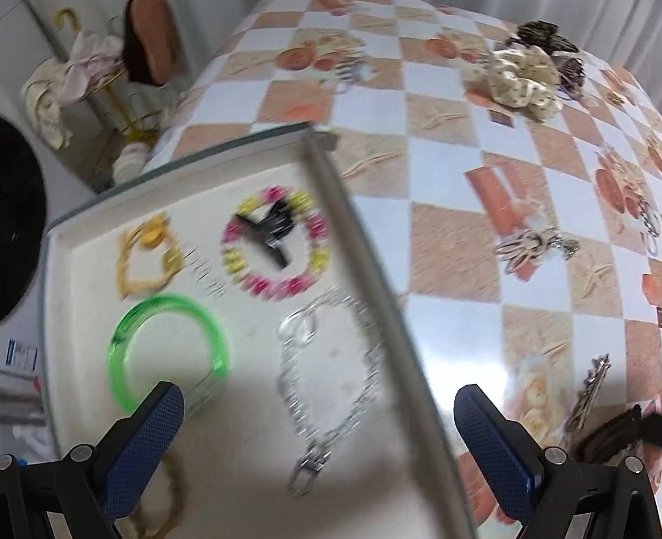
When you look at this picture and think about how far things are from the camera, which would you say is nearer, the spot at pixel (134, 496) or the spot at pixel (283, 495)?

spot at pixel (134, 496)

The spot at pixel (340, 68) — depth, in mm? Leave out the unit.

284

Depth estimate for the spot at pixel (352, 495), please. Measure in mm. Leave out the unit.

142

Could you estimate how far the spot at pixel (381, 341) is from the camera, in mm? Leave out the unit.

174

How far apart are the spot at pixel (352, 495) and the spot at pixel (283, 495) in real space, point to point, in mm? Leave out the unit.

38

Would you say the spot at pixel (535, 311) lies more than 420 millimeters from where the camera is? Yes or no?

no

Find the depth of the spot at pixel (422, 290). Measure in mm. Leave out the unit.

192

